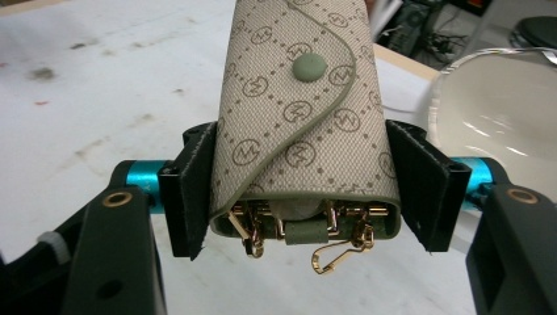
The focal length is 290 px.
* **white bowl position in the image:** (x=506, y=112)
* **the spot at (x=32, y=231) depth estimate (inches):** 8
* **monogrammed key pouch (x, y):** (x=305, y=118)
